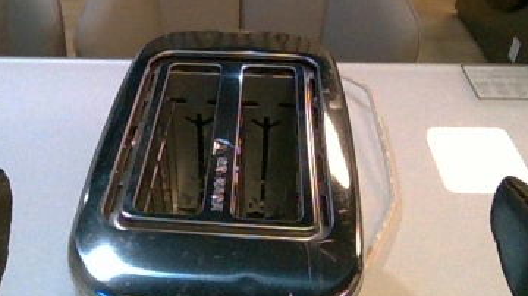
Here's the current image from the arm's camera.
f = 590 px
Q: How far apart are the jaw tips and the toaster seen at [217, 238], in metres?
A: Approximately 0.208 m.
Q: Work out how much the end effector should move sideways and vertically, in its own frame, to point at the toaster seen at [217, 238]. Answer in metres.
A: Left: 0.001 m; down: 0.157 m.
